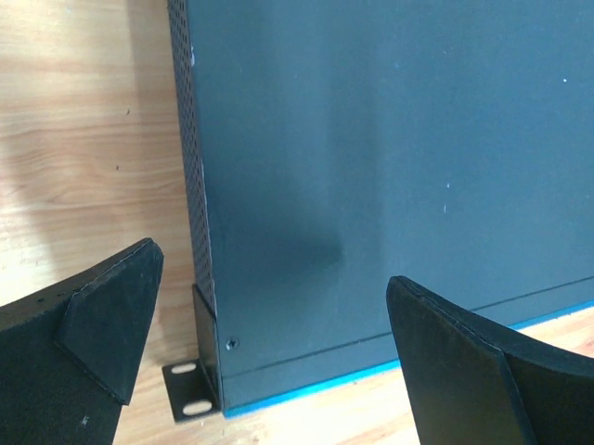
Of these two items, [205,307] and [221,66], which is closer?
[221,66]

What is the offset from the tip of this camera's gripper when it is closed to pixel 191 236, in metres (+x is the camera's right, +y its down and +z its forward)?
(-0.038, -0.013, 0.032)

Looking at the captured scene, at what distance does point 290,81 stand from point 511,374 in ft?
0.375

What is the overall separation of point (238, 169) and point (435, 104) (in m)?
0.092

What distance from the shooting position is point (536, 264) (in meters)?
0.224

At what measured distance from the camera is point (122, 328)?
0.366ft

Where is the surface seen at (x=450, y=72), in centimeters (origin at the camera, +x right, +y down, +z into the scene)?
(6.5, -6.4, 17.5)

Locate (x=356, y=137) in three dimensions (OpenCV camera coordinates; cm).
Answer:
(2.4, -3.4, 16.2)

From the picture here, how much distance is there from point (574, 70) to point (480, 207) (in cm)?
8.5

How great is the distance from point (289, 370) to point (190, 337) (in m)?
0.055

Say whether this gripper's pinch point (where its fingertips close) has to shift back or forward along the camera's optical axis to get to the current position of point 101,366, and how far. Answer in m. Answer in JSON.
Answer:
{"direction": "back", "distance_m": 0.051}

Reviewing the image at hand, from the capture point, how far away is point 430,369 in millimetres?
110

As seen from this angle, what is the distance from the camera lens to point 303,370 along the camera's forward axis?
0.173 meters

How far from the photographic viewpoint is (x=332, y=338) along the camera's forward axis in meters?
0.177

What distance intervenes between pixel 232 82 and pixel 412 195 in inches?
3.61

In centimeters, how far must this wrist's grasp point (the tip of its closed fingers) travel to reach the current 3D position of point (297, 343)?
3.9

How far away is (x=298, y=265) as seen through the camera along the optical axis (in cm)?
16.2

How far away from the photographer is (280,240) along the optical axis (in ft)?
0.515

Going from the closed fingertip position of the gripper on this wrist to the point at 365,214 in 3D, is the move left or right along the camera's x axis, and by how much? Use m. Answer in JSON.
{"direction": "right", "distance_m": 0.038}

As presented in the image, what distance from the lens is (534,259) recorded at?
22.2 centimetres

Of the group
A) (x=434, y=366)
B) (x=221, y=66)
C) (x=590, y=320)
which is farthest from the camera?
(x=590, y=320)

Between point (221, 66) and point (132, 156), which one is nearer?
point (221, 66)

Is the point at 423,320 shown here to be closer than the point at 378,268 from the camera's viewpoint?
Yes

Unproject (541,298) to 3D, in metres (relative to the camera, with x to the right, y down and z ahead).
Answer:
(0.137, 0.043, 0.232)

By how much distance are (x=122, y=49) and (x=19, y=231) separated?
0.085 metres

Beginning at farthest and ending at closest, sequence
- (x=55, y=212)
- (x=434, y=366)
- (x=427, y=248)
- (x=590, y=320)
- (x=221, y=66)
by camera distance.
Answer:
(x=590, y=320)
(x=427, y=248)
(x=55, y=212)
(x=221, y=66)
(x=434, y=366)

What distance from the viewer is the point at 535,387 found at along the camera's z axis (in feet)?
0.221
